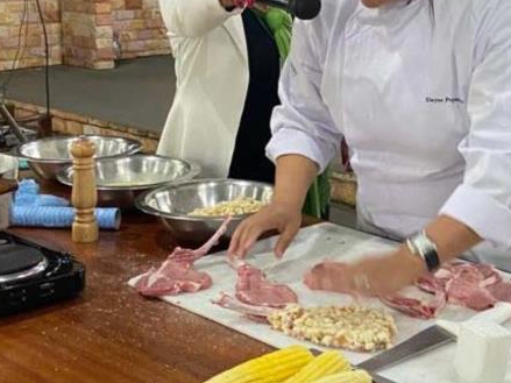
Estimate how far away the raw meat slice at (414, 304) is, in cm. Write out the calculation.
Edges: (382, 300), (446, 295)
Real span ~ 9.3 cm
Span in pixels = sqrt((446 - 382)**2 + (300 - 295)**2) = 64 px
Focal length ~ 850 px
Distance from the camera = focal length * real span / span in pixels = 850 * 9.3 / 64 = 123.5 cm
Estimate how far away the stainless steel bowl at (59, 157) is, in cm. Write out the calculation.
Edges: (31, 169), (133, 139)
Real span ~ 26.0 cm
Span in pixels = sqrt((133 - 31)**2 + (169 - 139)**2) = 106 px
Distance from the camera = focal length * real span / span in pixels = 850 * 26.0 / 106 = 208.5 cm
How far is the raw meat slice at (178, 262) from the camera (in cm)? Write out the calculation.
Edges: (127, 283), (230, 222)
Real span ~ 19.0 cm
Span in pixels = sqrt((230 - 127)**2 + (283 - 222)**2) = 120 px
Distance from the camera = focal length * real span / span in pixels = 850 * 19.0 / 120 = 134.6 cm
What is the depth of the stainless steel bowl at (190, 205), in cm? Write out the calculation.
Edges: (137, 205), (268, 199)
Real span ~ 27.1 cm
Span in pixels = sqrt((268 - 137)**2 + (205 - 199)**2) = 131 px
Distance from the camera = focal length * real span / span in pixels = 850 * 27.1 / 131 = 175.8 cm
